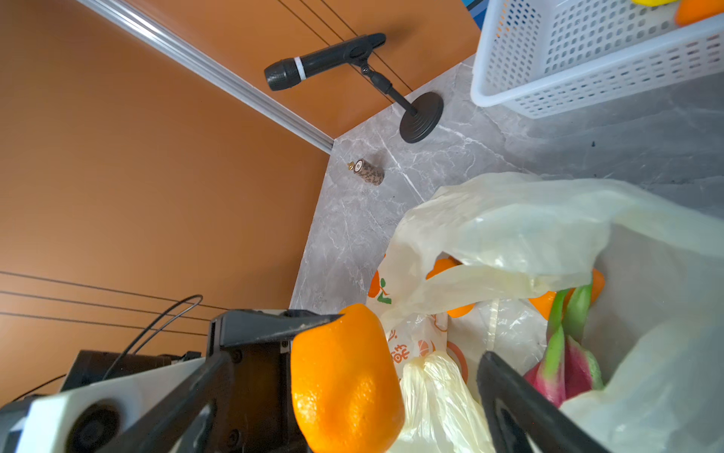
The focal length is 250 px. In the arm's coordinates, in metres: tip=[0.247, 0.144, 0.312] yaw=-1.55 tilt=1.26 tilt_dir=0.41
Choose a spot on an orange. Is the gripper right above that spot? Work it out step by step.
Orange: at (345, 384)
Going straight down, the gripper lands at: (550, 385)
Error right in the picture: about -0.021 m
Error up in the picture: about -0.005 m
Picture right, in the arm's axes = (cos(yaw), sin(yaw)) = (cos(-1.55), sin(-1.55)) = (0.021, -1.000)
Picture up, in the arm's axes = (-sin(yaw), cos(yaw)) = (1.000, 0.021)
Move = error right * picture right + error up * picture up = -0.021 * (0.021, -1.000) + (-0.005) * (1.000, 0.021) = (-0.005, 0.021) m
Goal = tip + move = (0.247, 0.144) + (-0.005, 0.021) = (0.242, 0.165) m
Length of the move = sqrt((-0.005)^2 + 0.021^2) = 0.022 m
Lined up (within 0.02 m)? 0.022 >= 0.02, so no
